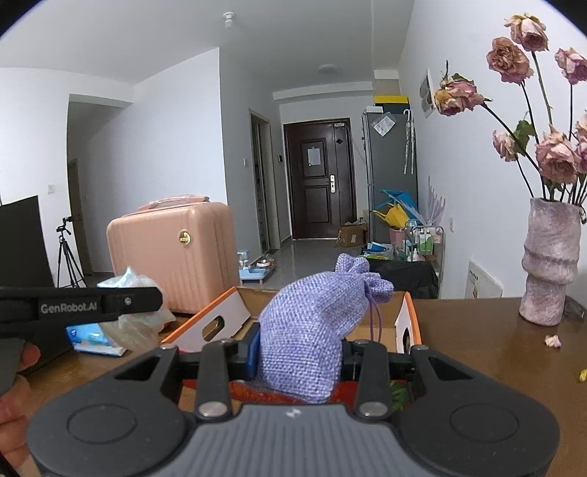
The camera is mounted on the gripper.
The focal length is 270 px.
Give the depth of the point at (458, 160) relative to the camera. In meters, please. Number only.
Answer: 1.375
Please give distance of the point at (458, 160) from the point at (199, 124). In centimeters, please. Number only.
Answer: 252.5
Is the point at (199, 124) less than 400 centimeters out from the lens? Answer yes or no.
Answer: Yes.
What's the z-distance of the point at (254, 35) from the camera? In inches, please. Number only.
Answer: 82.5
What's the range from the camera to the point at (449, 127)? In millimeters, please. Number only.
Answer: 1411
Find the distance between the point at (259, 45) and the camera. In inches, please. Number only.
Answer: 92.1
